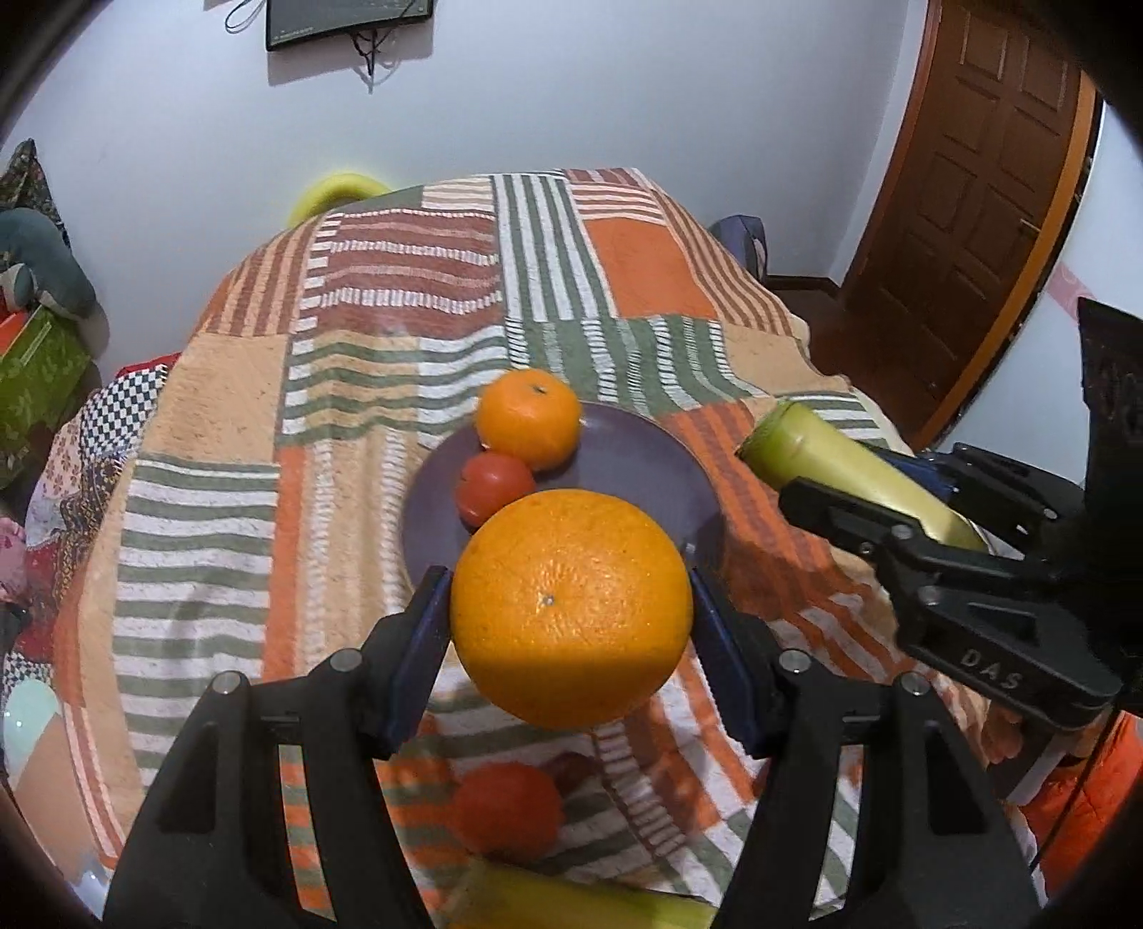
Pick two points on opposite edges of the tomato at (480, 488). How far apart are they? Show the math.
True span ~ 4.4 cm
Edges: (456, 504), (522, 462)
Span in pixels = sqrt((522 - 456)**2 + (504 - 462)**2) = 78 px
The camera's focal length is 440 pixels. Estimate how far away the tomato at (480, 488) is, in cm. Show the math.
Distance = focal length * true span / span in pixels = 440 * 4.4 / 78 = 24.8 cm
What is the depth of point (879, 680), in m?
0.189
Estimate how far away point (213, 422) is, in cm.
24.7
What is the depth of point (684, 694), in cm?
19.5
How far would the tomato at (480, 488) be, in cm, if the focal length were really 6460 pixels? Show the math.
Distance = focal length * true span / span in pixels = 6460 * 4.4 / 78 = 364.4 cm
